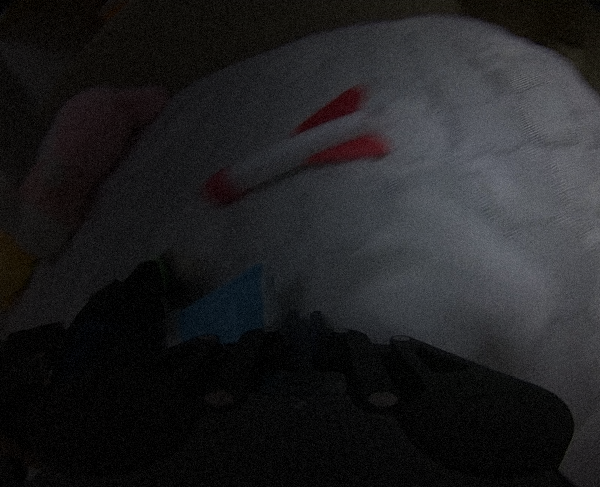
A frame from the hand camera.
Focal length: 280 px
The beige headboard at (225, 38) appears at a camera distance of 506 millimeters.
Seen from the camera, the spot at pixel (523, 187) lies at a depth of 168 millimeters.
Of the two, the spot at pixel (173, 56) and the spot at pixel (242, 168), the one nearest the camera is the spot at pixel (242, 168).
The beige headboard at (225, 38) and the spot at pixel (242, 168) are 520 millimeters apart.
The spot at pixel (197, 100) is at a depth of 508 millimeters.
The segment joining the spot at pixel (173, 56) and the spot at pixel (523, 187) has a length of 788 millimeters.
